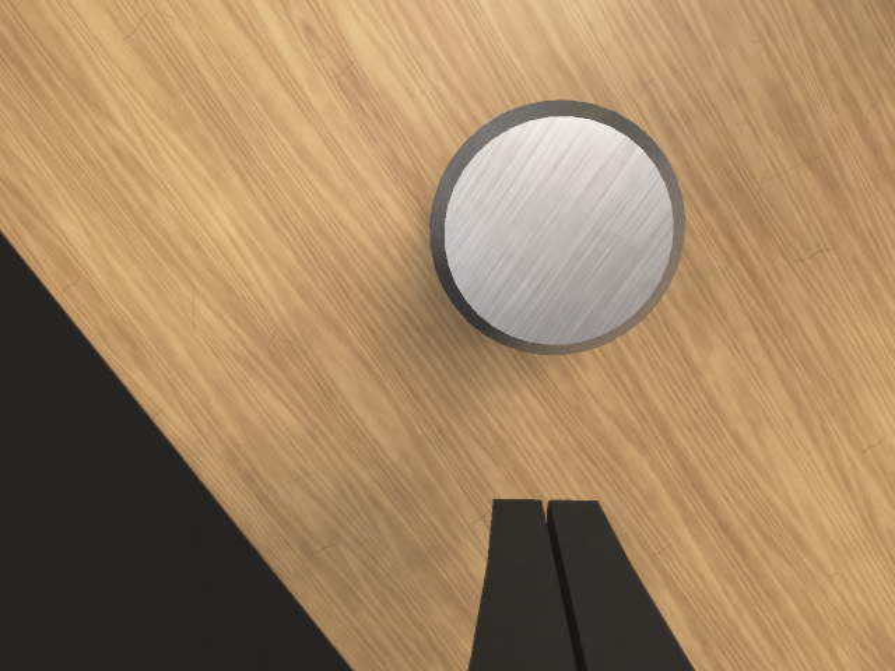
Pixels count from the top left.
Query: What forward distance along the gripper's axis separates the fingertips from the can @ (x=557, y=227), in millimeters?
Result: Approx. 101 mm.
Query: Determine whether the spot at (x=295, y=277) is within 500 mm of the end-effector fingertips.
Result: Yes.
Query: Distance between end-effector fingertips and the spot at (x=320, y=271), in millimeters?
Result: 236 mm in a straight line.
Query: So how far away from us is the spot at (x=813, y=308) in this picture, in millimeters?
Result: Roughly 311 mm.
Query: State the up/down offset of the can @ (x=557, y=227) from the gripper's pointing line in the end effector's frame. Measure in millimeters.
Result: Moving 29 mm up aligns it.
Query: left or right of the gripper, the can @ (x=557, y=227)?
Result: Right, as far as I can tell.
